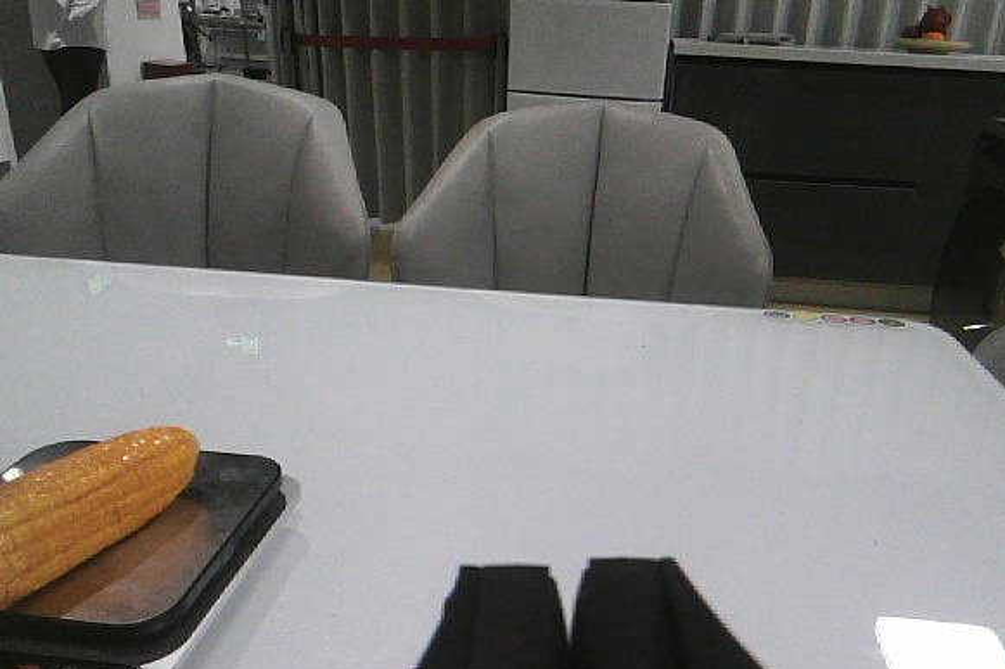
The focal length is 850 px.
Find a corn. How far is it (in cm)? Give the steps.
Pixel: (87, 500)
Edge pixels: (60, 459), (111, 544)
Size in pixels = sqrt((111 - 60)**2 + (544 - 459)**2) = 99 px
Real size ~ 4.2 cm
Depth = focal length * real size / size in pixels = 850 * 4.2 / 99 = 36.1 cm
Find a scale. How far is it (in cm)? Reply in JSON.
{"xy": [94, 643], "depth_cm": 33.9}
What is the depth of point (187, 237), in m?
1.180
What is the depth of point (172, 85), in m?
1.153
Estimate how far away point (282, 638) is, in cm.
38.5
